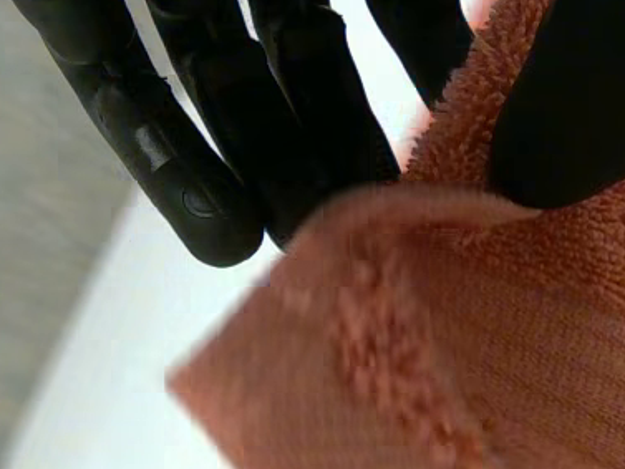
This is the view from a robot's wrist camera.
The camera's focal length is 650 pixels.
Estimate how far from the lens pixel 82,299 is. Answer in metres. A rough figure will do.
Somewhere near 0.61 m.
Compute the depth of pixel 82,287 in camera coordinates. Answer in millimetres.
About 613 mm from the camera.
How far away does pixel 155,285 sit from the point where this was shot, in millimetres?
Somewhere near 494 mm.
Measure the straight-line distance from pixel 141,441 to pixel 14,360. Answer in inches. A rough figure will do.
Close to 10 in.
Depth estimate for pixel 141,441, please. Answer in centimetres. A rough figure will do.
Looks like 41 cm.
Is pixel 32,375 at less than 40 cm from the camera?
No.
